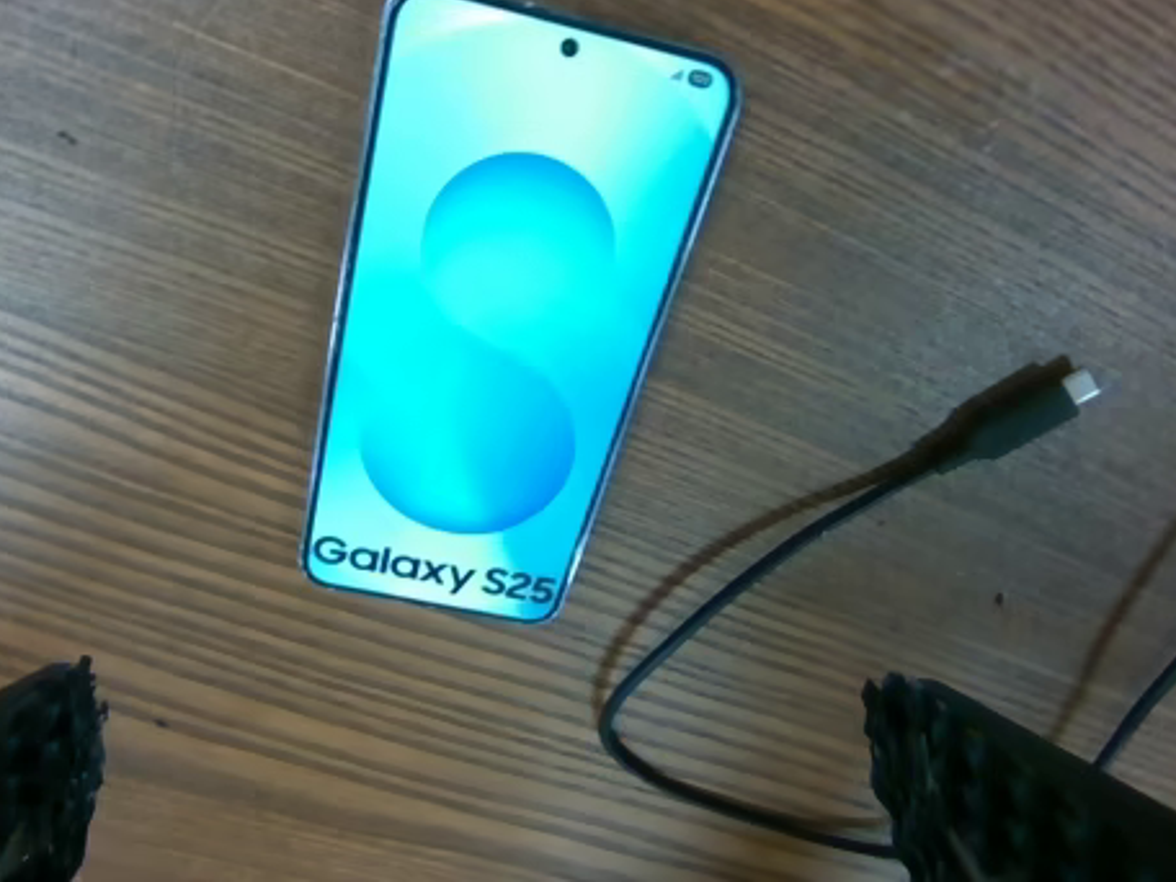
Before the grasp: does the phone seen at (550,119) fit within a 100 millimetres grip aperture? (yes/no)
yes
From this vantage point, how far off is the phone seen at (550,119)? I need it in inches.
~6.6 inches
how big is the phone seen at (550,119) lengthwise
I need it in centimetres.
~14.4 centimetres
